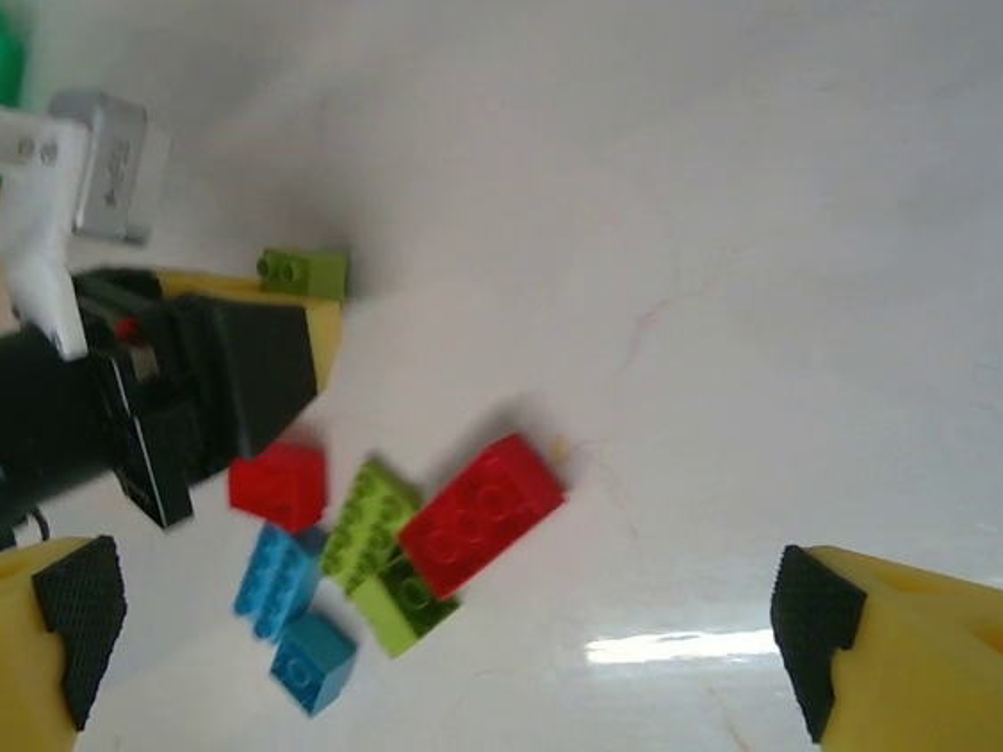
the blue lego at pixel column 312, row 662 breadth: 3.8 centimeters.
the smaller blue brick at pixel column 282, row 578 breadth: 3.4 centimeters.
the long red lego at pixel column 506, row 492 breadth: 3.0 centimeters.
